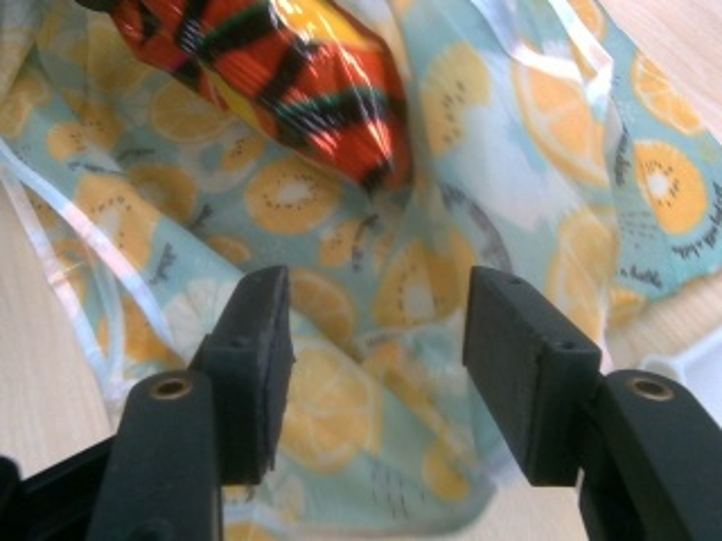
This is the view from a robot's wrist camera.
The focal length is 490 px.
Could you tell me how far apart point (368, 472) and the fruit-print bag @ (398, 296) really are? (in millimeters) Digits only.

72

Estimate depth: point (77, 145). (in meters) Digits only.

0.219

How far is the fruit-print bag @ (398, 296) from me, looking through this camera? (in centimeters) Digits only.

20.7

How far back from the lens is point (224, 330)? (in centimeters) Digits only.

7.7

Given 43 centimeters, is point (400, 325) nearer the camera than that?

yes

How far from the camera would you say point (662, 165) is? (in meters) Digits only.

0.239

